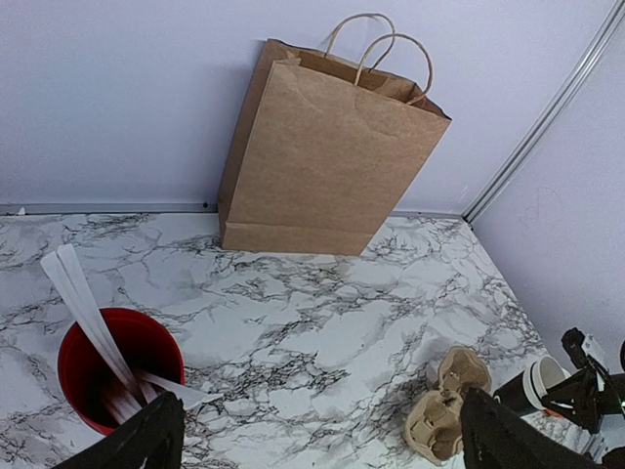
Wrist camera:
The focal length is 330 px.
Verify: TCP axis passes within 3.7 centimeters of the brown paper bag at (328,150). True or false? True
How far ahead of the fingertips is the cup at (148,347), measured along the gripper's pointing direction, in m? Roughly 0.143 meters.
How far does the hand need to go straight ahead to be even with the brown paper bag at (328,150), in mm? About 354 millimeters.
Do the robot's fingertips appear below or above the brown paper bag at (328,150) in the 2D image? In the 2D image, the robot's fingertips are below the brown paper bag at (328,150).
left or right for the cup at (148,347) Looks like left.
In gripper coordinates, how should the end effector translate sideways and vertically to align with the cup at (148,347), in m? It's 0.162 meters left and 0.118 meters down.
